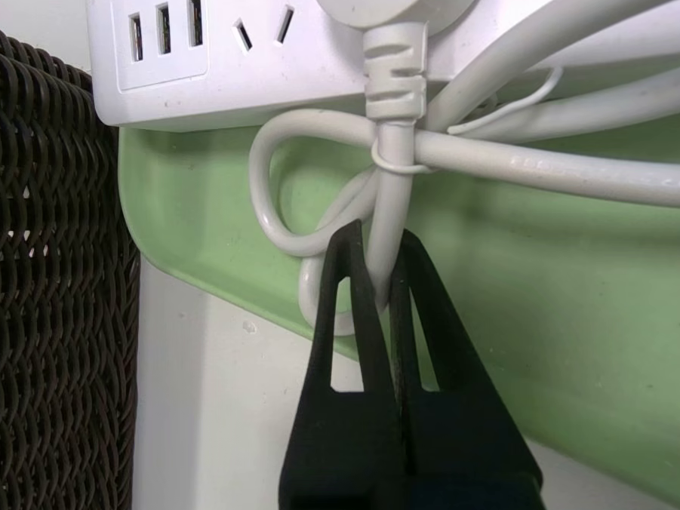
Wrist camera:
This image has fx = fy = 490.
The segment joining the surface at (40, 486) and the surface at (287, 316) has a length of 0.13 metres.
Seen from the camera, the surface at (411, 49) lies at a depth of 0.08 metres.
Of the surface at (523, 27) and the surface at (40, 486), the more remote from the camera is the surface at (40, 486).
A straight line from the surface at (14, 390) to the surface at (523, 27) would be 0.19 metres long.
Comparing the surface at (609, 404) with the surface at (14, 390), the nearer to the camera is the surface at (609, 404).
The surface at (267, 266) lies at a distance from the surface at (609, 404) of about 0.10 metres.
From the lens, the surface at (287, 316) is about 0.15 metres away.
